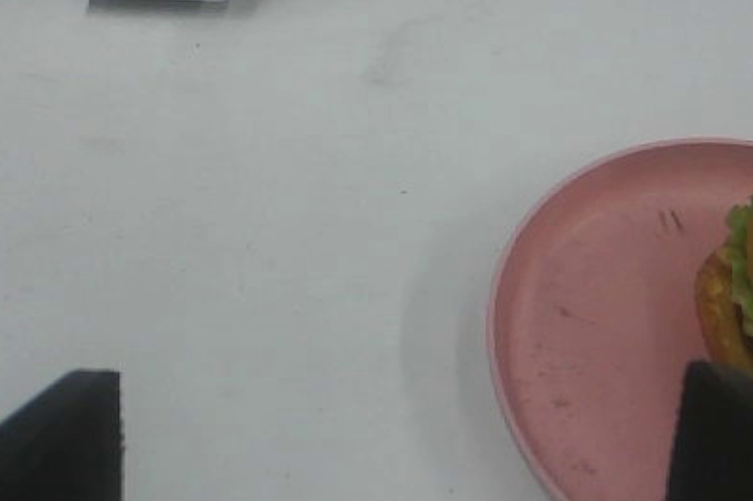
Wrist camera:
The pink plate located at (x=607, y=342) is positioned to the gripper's right.
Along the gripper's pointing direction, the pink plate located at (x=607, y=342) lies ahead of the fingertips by 24.9 centimetres.
